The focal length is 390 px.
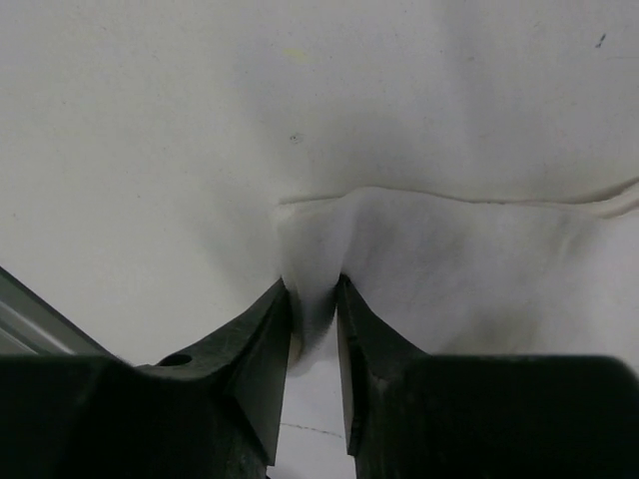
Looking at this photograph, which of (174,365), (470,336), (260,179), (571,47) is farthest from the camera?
(470,336)

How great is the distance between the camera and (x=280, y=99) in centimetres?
10.7

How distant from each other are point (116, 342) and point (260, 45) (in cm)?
15.6

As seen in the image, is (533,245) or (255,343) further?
(533,245)

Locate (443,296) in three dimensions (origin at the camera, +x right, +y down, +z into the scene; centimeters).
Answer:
(4.4, 2.3, 14.9)

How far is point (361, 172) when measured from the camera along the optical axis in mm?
119

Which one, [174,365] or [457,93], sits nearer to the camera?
[174,365]

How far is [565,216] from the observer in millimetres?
123

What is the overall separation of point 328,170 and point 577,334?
12.3 centimetres

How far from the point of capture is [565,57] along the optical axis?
9.6 centimetres

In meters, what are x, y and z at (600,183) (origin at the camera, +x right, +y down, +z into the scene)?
(0.082, -0.016, 0.116)

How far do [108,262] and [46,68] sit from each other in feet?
0.240

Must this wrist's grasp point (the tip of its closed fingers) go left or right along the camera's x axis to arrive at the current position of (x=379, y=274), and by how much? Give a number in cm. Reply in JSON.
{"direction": "right", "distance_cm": 2.4}

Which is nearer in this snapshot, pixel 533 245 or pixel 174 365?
pixel 174 365

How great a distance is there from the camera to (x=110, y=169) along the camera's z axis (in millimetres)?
125

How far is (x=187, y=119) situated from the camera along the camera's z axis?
11.2 cm

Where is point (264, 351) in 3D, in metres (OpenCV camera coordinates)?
(-0.015, 0.027, 0.094)

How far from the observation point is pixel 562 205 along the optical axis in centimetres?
12.1

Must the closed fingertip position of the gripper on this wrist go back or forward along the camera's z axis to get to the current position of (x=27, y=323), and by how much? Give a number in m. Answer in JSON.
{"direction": "forward", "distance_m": 0.029}

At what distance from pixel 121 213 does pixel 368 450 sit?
0.114 metres

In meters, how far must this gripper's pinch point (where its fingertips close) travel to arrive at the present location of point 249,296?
0.029

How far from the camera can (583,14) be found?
9.0 centimetres

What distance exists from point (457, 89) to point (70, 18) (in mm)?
100

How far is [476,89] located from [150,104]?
0.294 feet

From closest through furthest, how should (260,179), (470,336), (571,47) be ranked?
(571,47)
(260,179)
(470,336)

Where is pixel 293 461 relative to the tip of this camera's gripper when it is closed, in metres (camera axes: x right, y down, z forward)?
(-0.017, 0.130, 0.108)

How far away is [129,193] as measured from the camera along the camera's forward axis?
0.428 ft
